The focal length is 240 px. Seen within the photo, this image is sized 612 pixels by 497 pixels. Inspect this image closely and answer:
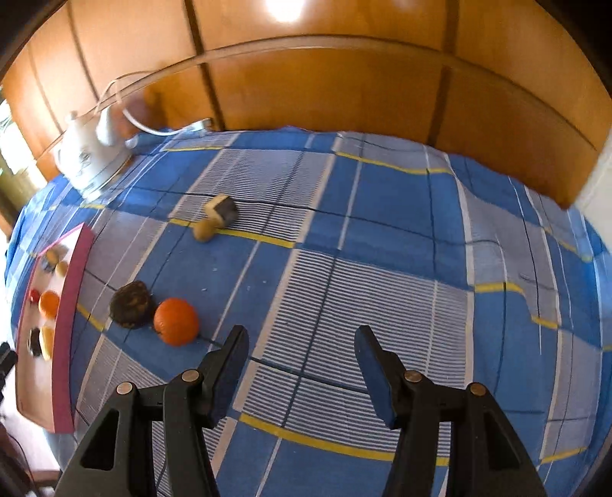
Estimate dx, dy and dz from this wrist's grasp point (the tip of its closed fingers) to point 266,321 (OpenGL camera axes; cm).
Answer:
(-2.9, -0.8, -5.6)

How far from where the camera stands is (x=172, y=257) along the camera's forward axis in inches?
8.97

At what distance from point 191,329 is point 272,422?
0.094 meters

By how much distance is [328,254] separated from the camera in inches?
8.39

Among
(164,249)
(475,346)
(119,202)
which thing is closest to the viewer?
(475,346)

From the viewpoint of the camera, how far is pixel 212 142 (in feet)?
1.141

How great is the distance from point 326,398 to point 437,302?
12.2cm

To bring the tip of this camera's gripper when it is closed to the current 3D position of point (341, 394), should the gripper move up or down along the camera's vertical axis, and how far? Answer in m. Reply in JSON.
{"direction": "down", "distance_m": 0.056}

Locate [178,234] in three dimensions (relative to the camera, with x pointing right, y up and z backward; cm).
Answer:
(-14.3, 3.8, -24.4)

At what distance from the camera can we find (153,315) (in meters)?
0.190

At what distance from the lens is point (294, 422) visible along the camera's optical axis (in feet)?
0.465

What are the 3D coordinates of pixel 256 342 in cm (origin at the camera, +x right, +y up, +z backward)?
(-3.5, -6.0, -17.7)

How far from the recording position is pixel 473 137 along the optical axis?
260mm

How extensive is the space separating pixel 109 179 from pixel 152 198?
0.608 feet

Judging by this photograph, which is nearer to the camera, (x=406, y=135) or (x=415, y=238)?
(x=415, y=238)

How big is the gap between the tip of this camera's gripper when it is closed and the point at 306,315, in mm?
57

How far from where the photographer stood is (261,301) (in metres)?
0.196

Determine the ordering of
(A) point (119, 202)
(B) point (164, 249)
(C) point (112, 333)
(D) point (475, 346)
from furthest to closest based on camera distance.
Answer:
(A) point (119, 202) → (B) point (164, 249) → (C) point (112, 333) → (D) point (475, 346)

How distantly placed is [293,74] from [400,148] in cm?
20.2

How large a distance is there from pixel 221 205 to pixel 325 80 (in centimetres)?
25.6

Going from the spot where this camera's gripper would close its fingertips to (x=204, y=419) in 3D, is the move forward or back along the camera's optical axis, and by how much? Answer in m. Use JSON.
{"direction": "back", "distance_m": 0.075}

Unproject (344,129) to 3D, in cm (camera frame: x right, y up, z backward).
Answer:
(7.1, 23.0, -34.1)

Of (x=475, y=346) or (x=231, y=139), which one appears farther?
(x=231, y=139)

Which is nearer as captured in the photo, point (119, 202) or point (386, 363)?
point (386, 363)

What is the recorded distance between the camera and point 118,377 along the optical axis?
0.157m

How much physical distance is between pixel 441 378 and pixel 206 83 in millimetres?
534

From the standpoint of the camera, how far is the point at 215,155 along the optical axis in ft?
1.056
